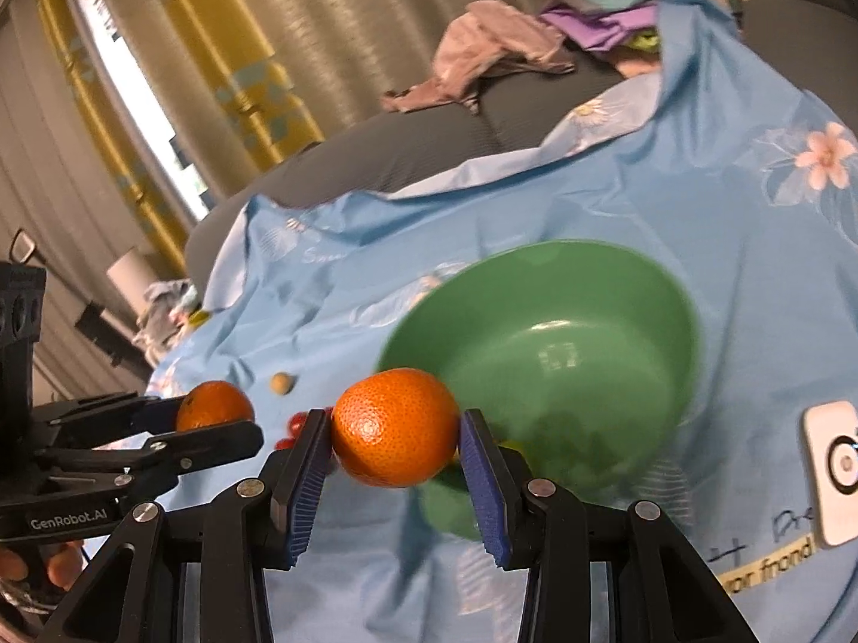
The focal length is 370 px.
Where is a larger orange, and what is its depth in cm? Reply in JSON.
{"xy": [396, 421], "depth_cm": 10.7}
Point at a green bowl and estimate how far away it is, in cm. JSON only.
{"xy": [569, 341], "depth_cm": 27.0}
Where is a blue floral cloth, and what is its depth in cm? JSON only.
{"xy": [313, 305], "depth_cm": 52.5}
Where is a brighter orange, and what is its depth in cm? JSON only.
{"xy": [213, 403], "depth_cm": 15.2}
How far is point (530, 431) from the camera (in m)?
0.235
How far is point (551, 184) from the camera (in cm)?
50.2
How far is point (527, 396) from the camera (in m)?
0.258
